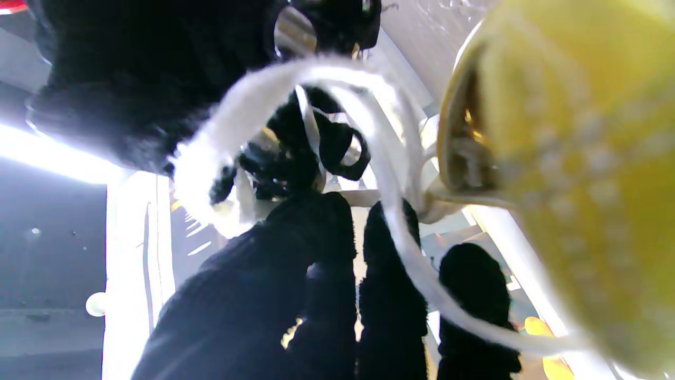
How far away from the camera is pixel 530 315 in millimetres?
367

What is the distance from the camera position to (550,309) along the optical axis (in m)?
0.34
